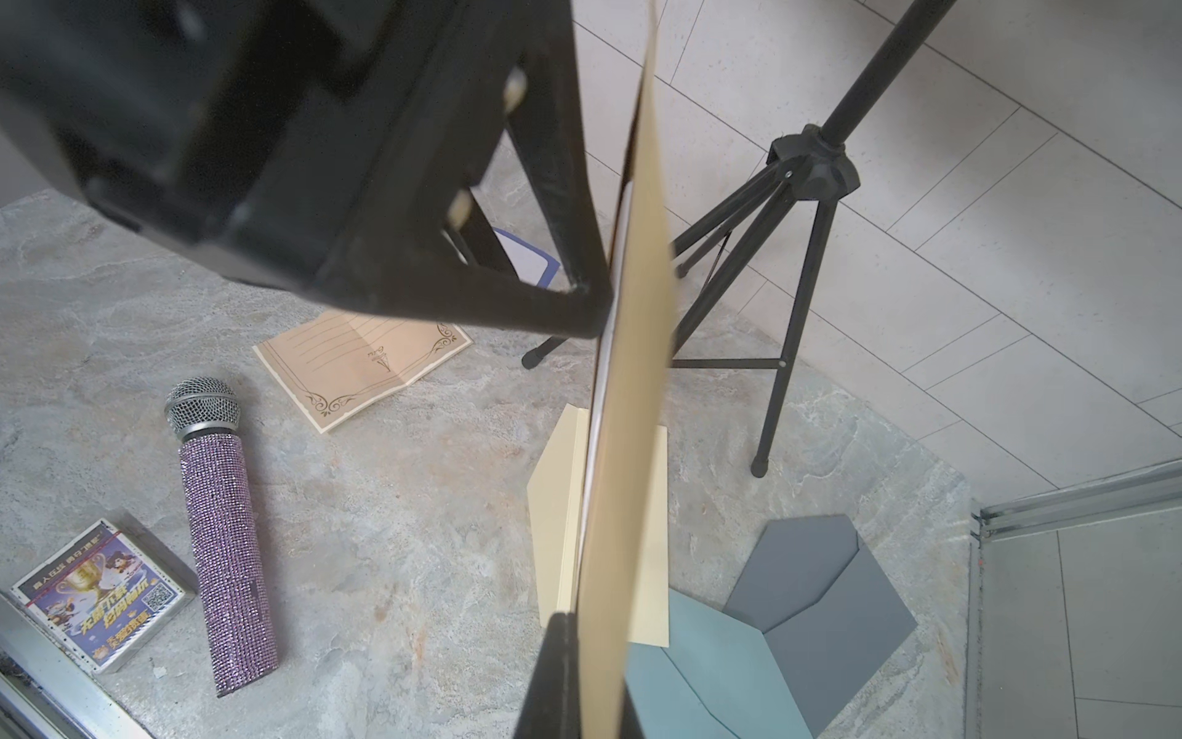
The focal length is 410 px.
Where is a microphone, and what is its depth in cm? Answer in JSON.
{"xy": [203, 409], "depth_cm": 35.0}
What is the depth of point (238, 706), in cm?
30.7
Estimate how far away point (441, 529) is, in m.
0.40
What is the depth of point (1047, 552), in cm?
47.8
